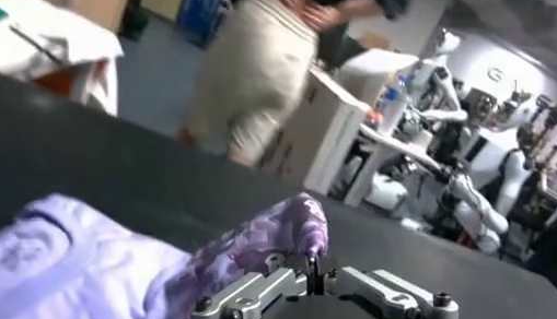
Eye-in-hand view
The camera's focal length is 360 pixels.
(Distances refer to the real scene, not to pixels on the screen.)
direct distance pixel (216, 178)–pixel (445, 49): 2.75 m
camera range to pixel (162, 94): 3.29 m
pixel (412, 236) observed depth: 0.66 m
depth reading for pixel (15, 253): 0.27 m
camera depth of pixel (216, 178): 0.54 m
